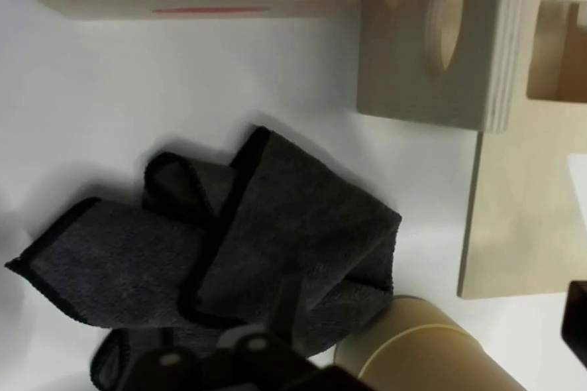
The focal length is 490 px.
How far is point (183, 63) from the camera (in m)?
0.26
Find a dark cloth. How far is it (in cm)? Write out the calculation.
Position in the image: (283, 231)
Edges: (83, 200), (391, 286)
Span in pixels = √((391 − 83)² + (286 − 200)²) = 320 px
Real span ≈ 18.7 cm
Distance from the camera = focal length × real span ÷ span in pixels = 490 × 18.7 ÷ 320 = 28.6 cm
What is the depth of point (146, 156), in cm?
26.8
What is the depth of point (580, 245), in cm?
20.3
